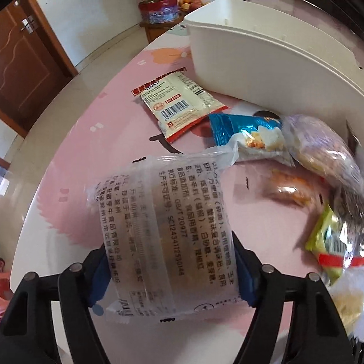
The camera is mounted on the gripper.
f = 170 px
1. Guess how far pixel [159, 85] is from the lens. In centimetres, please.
16.1 cm.
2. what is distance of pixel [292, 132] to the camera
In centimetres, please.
11.1 cm.
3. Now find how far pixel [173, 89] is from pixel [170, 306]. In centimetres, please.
18.3 cm.
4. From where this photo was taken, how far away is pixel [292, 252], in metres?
0.113 m.
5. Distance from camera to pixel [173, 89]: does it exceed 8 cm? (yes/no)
Yes.
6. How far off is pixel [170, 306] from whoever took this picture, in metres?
0.076 m.
